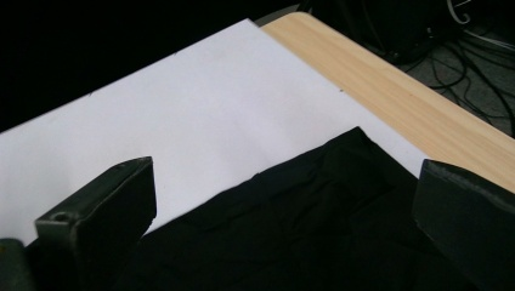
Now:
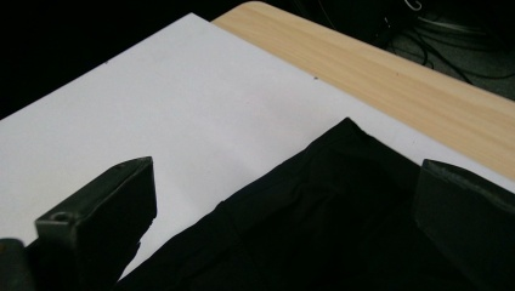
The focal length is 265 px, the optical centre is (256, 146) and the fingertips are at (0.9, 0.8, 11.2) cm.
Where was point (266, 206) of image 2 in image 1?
[289, 180]
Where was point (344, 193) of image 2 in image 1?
[345, 180]
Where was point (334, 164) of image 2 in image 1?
[342, 158]
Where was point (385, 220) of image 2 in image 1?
[372, 202]
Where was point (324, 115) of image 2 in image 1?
[342, 121]
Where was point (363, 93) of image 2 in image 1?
[378, 108]
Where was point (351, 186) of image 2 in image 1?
[352, 176]
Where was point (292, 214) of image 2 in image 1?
[306, 188]
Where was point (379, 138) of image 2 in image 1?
[381, 145]
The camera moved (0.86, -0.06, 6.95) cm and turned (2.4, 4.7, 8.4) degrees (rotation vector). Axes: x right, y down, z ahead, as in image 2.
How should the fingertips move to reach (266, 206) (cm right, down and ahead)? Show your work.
Same point in image 1: (289, 180)
Lens distortion: small
With the camera's turn undone = (289, 180) rotated by (-2.4, -4.7, -8.4) degrees = (273, 187)
Shift in y = 187 − 206 = -19 px
Pixels from centre = 187 − 146 = 41 px
Depth = (focal length × move down − pixels from centre × move ahead) ÷ shift = (265 × (-0.06) − 41 × 6.95) ÷ (-19) = (-15.9 − 284.95) ÷ (-19) = -300.85 ÷ (-19) = 15.8 cm
Right of the camera = (x − centre x) × depth ÷ focal length = (266 − 256) × 15.8 ÷ 265 = 0.6 cm
Down from the camera = (y − centre y) × depth ÷ focal length = (206 − 146) × 15.8 ÷ 265 = 3.6 cm
From the fingertips = (right, down, depth) − fingertips = (0.6, 3.6, 15.8) − (0.9, 0.8, 11.2) = (-0.3, 2.8, 4.6) cm
Is that point where the fingertips would close? no
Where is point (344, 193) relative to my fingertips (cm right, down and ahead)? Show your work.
Same point in image 1: (345, 180)
Lens distortion: small, but the shift is too small to rely on once the turn is undone
Estimated depth ≈ 16.0 cm
Right of the camera = (x − centre x) × depth ÷ focal length = (344 − 256) × 16.0 ÷ 265 = 5.3 cm
Down from the camera = (y − centre y) × depth ÷ focal length = (193 − 146) × 16.0 ÷ 265 = 2.8 cm
From the fingertips = (right, down, depth) − fingertips = (5.3, 2.8, 16.0) − (0.9, 0.8, 11.2) = (4.4, 2.0, 4.8) cm
Is that point where the fingertips would close? no
